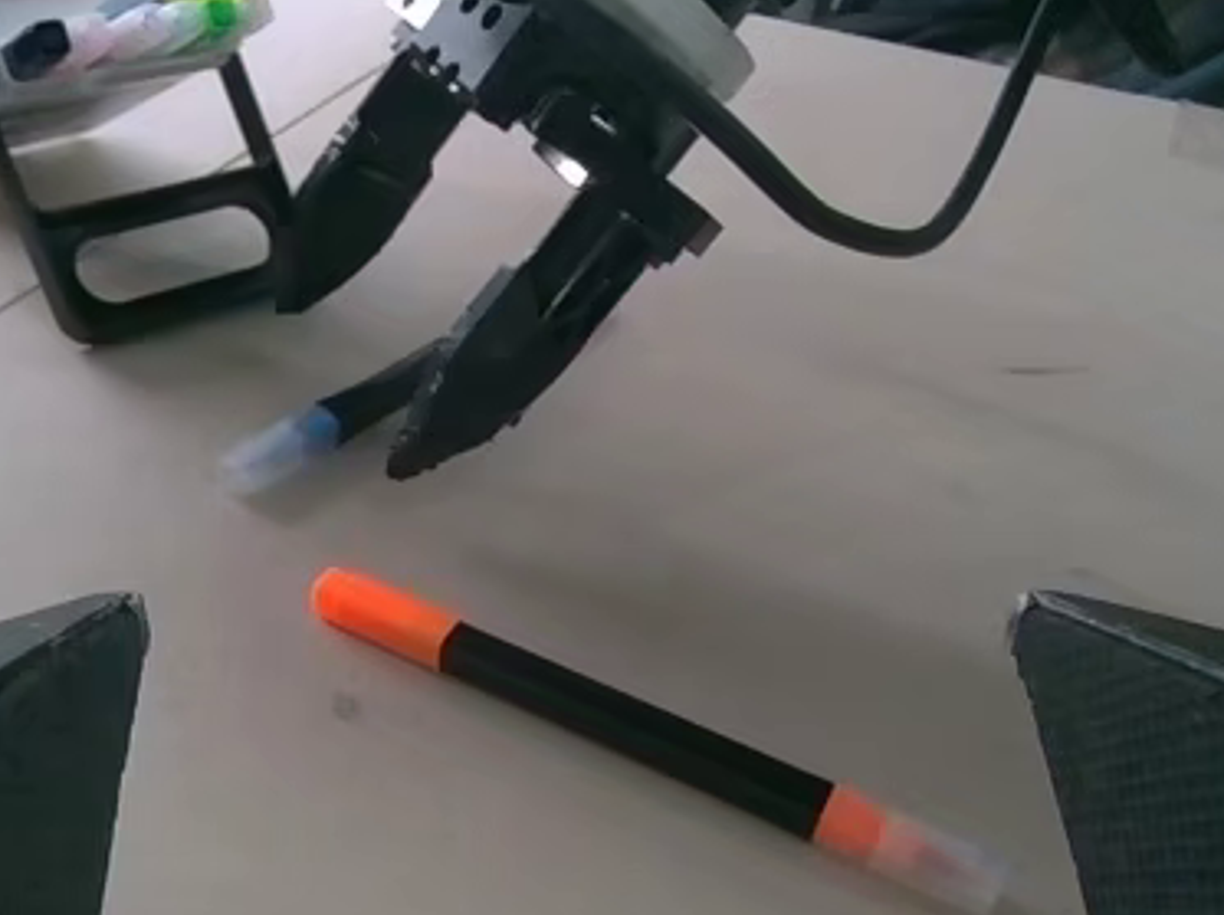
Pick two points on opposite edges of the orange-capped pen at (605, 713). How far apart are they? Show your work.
Physical size ≈ 14.2 cm
Opposite edges: (316, 581), (1000, 893)
Apparent size = √((1000 − 316)² + (893 − 581)²) = 752 px
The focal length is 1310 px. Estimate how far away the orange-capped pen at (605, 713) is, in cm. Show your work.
Depth = focal length × physical size / apparent size = 1310 × 14.2 / 752 = 24.7 cm
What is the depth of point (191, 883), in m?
0.216
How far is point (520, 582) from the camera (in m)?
0.283
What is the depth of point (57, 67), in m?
0.322
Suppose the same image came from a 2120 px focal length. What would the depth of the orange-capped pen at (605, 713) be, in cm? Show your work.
Depth = focal length × physical size / apparent size = 2120 × 14.2 / 752 = 40.0 cm
